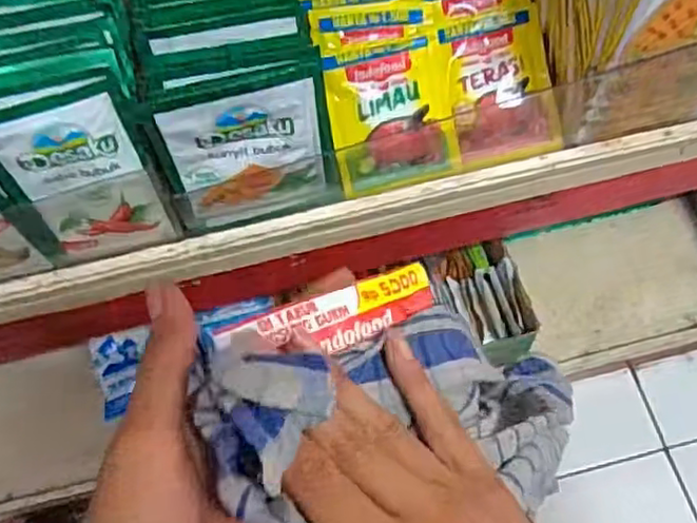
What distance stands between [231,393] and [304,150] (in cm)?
14.1

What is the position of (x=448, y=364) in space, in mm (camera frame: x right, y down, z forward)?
(47, 48, 318)

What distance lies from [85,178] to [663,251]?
0.698 m

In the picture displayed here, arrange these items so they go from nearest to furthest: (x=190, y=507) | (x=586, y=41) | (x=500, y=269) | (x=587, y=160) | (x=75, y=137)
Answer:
1. (x=190, y=507)
2. (x=75, y=137)
3. (x=586, y=41)
4. (x=587, y=160)
5. (x=500, y=269)

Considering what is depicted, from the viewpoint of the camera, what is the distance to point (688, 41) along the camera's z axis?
32.3 cm

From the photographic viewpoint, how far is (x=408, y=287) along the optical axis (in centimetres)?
33.7

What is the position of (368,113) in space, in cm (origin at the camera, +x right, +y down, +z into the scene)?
(1.1, -7.9, 36.6)

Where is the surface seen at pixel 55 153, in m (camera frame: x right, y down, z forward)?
(-0.128, -0.047, 0.305)

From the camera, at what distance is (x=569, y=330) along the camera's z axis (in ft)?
2.584

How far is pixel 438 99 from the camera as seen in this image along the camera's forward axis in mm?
368

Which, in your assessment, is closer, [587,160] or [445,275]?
[587,160]

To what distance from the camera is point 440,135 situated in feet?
1.218

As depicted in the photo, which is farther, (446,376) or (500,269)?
(500,269)

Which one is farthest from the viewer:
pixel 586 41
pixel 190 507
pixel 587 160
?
pixel 587 160

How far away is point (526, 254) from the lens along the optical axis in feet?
2.683

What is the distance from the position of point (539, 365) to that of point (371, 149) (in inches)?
9.92

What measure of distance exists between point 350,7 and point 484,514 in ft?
0.869

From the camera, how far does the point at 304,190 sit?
36.1 cm

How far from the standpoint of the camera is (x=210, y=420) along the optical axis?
0.774 ft

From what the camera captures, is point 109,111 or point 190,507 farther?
point 109,111

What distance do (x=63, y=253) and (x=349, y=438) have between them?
186 millimetres

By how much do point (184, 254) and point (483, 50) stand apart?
0.199 metres

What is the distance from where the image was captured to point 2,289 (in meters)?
0.363
